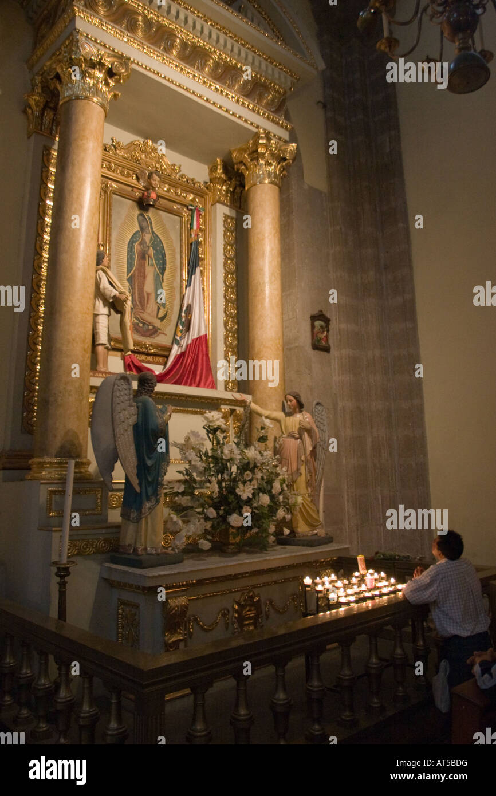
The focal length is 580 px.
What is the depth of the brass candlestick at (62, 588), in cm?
346.9
